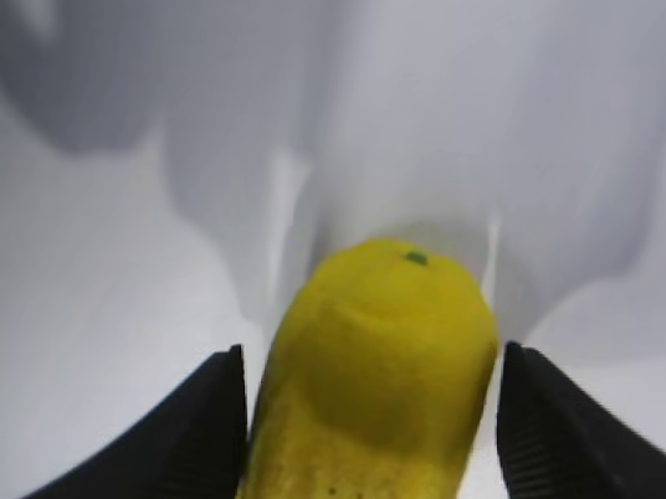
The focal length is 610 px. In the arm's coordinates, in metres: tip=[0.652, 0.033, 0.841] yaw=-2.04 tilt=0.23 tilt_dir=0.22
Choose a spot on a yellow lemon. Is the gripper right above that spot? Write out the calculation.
Yellow lemon: pixel (367, 411)
Where the gripper would land: (369, 390)
Offset right in the picture ~ 0.001 m
Offset up in the picture ~ 0.004 m
Picture right, in the arm's axes = (cos(yaw), sin(yaw)) = (cos(-2.04), sin(-2.04)) = (-0.452, -0.892)
Picture up, in the arm's axes = (-sin(yaw), cos(yaw)) = (0.892, -0.452)
Move = offset right * picture right + offset up * picture up = 0.001 * (-0.452, -0.892) + 0.004 * (0.892, -0.452) = (0.003, -0.003) m
Target = tip + move = (0.652, 0.033) + (0.003, -0.003) = (0.655, 0.030) m
Distance to move = sqrt(0.003**2 + (-0.003)**2) = 0.004 m
Lined up (within 0.02 m)? 0.004 < 0.02, so yes
